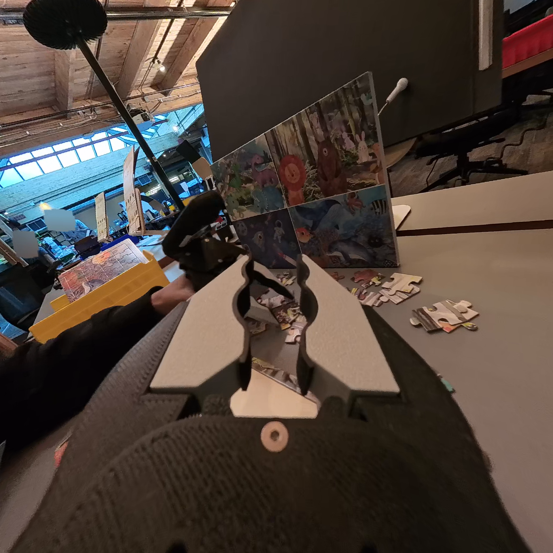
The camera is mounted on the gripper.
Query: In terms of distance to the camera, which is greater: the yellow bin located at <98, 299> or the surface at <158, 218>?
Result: The more distant is the surface at <158, 218>.
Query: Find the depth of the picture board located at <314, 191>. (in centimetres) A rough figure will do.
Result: Roughly 33 centimetres.
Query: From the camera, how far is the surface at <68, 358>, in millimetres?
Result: 326 millimetres, roughly.
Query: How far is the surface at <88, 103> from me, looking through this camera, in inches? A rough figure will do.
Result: 189 inches.
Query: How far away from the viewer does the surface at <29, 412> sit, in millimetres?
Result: The camera is 313 millimetres from the surface at <29, 412>.
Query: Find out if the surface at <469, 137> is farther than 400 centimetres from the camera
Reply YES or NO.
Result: NO
